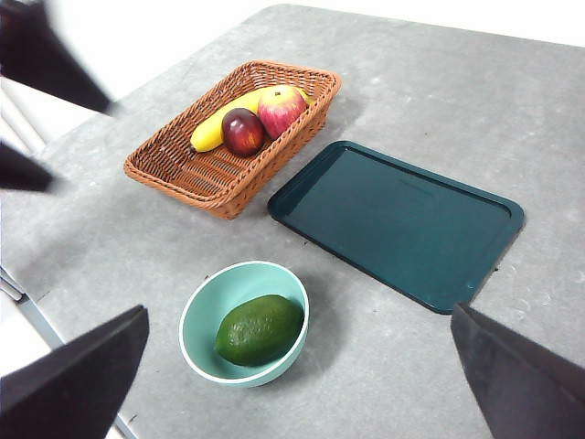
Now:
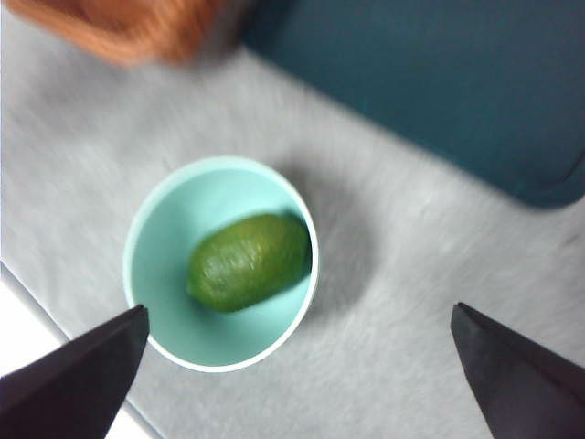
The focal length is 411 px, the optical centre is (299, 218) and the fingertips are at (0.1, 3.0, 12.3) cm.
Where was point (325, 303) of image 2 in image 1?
[307, 368]
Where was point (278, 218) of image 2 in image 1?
[284, 298]
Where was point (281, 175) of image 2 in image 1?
[289, 270]
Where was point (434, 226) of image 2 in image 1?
[381, 320]
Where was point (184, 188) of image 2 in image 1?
[225, 276]
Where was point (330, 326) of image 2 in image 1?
[309, 384]
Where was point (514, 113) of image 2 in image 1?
[427, 259]
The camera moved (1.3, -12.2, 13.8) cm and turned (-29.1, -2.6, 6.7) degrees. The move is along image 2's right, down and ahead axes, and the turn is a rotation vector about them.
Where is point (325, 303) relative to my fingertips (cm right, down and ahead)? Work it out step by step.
In image 1: (307, 368)
Lens distortion: small
With the camera's turn undone = (307, 368) rotated by (29.1, 2.6, -6.7) degrees = (330, 150)
Disparity in y = 150 − 303 = -153 px
Pixels from centre = 150 − 218 = -68 px
Depth = (focal length × move down − pixels from centre × move ahead) ÷ disparity = (411 × (-12.2) − (-68) × 13.8) ÷ (-153) = (-5014.2 − (-938.4)) ÷ (-153) = -4075.8 ÷ (-153) = 26.6 cm
Right of the camera = (x − centre x) × depth ÷ focal length = (325 − 299) × 26.6 ÷ 411 = 1.7 cm
Down from the camera = (y − centre y) × depth ÷ focal length = (303 − 218) × 26.6 ÷ 411 = 5.5 cm
Offset = (right, down, depth) − fingertips = (1.7, 5.5, 26.6) − (0.1, 3.0, 12.3) = (1.6, 2.5, 14.3) cm
Would closing now pinch that exact spot? no
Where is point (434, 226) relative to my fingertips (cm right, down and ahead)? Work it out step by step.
In image 1: (381, 320)
Lens distortion: small
With the camera's turn undone = (381, 320) rotated by (29.1, 2.6, -6.7) degrees = (401, 95)
Disparity in y = 95 − 226 = -131 px
Pixels from centre = 95 − 218 = -123 px
Depth = (focal length × move down − pixels from centre × move ahead) ÷ disparity = (411 × (-12.2) − (-123) × 13.8) ÷ (-131) = (-5014.2 − (-1697.4)) ÷ (-131) = -3316.8 ÷ (-131) = 25.3 cm
Right of the camera = (x − centre x) × depth ÷ focal length = (434 − 299) × 25.3 ÷ 411 = 8.3 cm
Down from the camera = (y − centre y) × depth ÷ focal length = (226 − 218) × 25.3 ÷ 411 = 0.5 cm
Offset = (right, down, depth) − fingertips = (8.3, 0.5, 25.3) − (0.1, 3.0, 12.3) = (8.2, -2.5, 13.0) cm
Would closing now pinch that exact spot? no
